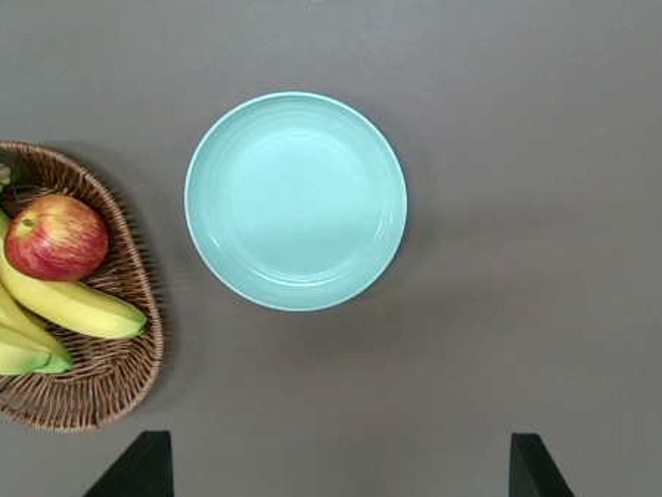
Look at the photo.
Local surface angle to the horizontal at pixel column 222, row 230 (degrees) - 27 deg
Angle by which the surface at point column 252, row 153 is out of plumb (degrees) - 86 deg
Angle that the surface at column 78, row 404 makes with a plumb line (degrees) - 62 deg
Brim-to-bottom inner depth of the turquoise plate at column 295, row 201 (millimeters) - 20 mm
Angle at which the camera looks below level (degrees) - 75 deg
